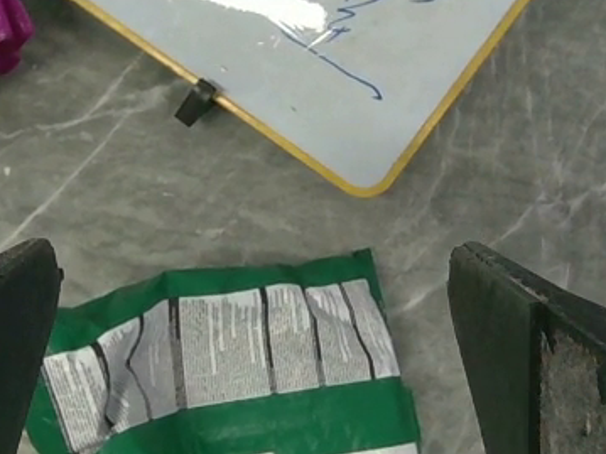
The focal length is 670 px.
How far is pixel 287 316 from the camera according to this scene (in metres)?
0.378

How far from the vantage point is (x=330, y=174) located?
17.02 inches

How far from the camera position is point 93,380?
0.306 metres

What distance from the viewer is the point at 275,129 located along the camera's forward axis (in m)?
0.428

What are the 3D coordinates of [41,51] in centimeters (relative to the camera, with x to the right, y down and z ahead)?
(-17.9, -12.0, 43.9)

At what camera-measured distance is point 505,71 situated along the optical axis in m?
0.501

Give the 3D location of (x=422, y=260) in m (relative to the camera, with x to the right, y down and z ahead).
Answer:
(0.080, 0.022, 0.455)

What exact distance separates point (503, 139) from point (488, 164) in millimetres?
25

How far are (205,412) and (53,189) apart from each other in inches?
6.82

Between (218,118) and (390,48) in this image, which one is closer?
(390,48)

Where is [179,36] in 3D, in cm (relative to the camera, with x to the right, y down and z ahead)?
(-8.0, -12.3, 41.9)

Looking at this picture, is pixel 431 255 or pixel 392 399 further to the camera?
pixel 431 255

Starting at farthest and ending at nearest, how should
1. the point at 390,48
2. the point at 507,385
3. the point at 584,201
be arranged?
1. the point at 584,201
2. the point at 390,48
3. the point at 507,385

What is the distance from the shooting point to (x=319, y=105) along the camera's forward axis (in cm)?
42.2

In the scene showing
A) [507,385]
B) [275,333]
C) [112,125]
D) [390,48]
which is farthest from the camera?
[112,125]

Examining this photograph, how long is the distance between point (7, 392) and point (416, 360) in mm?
345

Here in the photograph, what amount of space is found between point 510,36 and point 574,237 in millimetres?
161

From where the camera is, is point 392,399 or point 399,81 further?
point 399,81

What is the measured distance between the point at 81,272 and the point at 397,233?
0.208 metres

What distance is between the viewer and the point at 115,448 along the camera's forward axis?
310 mm

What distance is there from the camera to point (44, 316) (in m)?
0.142

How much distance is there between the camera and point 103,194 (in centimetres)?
42.6

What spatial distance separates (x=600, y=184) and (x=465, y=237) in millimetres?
116
